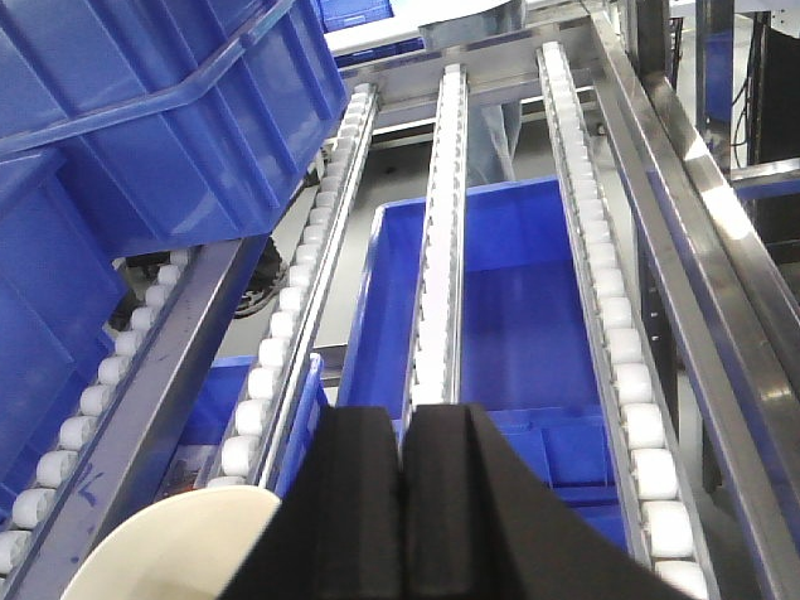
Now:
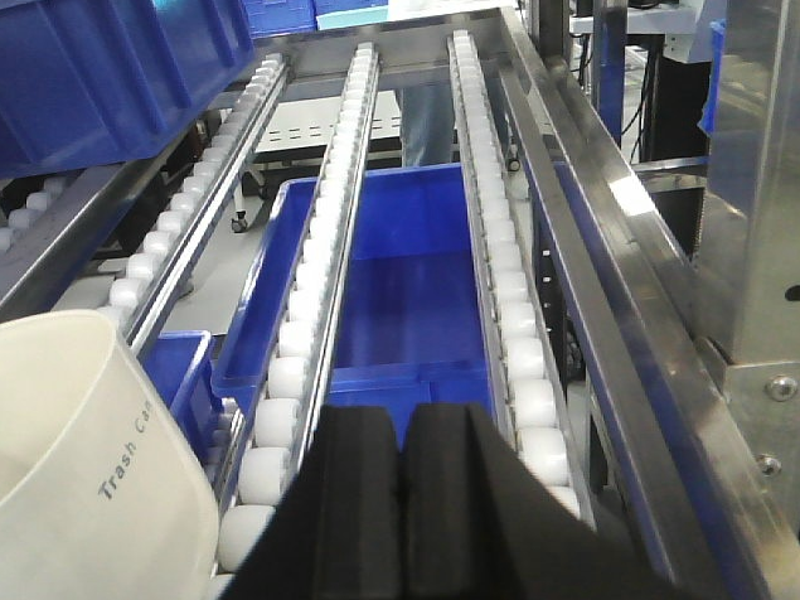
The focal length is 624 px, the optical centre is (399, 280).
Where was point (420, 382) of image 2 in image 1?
[531, 429]
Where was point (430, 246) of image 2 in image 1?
[526, 258]
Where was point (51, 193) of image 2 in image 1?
[178, 265]
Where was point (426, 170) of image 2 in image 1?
[519, 186]
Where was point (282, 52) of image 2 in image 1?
[370, 81]
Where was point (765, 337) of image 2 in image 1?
out of view
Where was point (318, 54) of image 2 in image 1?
[404, 79]
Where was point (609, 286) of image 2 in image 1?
[738, 390]
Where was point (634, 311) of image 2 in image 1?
[770, 439]
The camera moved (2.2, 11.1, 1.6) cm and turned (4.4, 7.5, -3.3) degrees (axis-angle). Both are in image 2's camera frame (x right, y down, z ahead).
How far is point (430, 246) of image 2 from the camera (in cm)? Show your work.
Same point in image 1: (526, 258)
Lens distortion: small
With the camera's turn undone = (526, 258) rotated by (-4.4, -7.5, 3.3) degrees = (442, 311)
Disparity in y = 311 − 246 = 65 px
Pixels from centre = 311 − 280 = 31 px
Depth = (focal length × move down − pixels from centre × move ahead) ÷ disparity = (624 × 11.1 − 31 × 1.6) ÷ 65 = (6926.4 − 49.6) ÷ 65 = 6876.8 ÷ 65 = 105.8 cm
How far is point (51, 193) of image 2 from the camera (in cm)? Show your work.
Same point in image 1: (178, 265)
Lens distortion: small
With the camera's turn undone = (178, 265) rotated by (-4.4, -7.5, 3.3) degrees = (81, 298)
Disparity in y = 298 − 193 = 105 px
Pixels from centre = 298 − 280 = 18 px
Depth = (focal length × move down − pixels from centre × move ahead) ÷ disparity = (624 × 11.1 − 18 × 1.6) ÷ 105 = (6926.4 − 28.8) ÷ 105 = 6897.6 ÷ 105 = 65.7 cm
